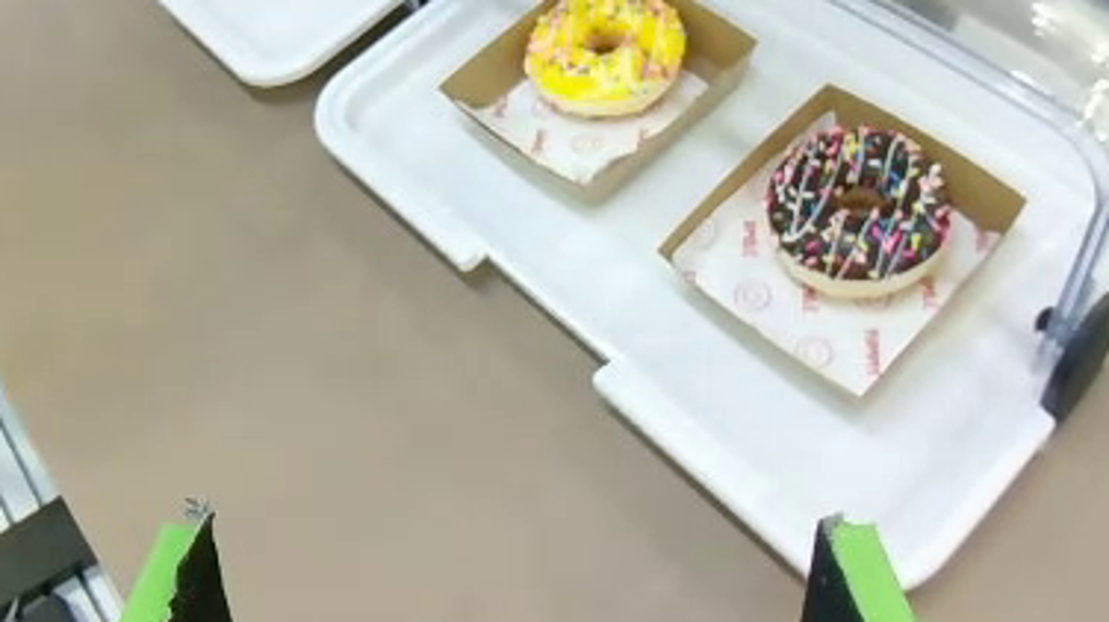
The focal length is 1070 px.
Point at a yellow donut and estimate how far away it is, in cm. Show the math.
Pixel: (609, 42)
Opposite edges: (526, 51), (682, 51)
Size in pixels = 682 - 526 = 156 px
Physical size ≈ 9.2 cm
Distance = focal length * physical size / size in pixels = 1070 * 9.2 / 156 = 63.1 cm
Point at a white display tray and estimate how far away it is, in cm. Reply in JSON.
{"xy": [915, 461], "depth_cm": 44.7}
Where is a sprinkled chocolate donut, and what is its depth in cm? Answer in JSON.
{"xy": [856, 196], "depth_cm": 49.9}
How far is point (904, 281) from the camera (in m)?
0.483
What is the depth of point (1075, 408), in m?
0.447
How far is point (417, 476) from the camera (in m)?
0.528
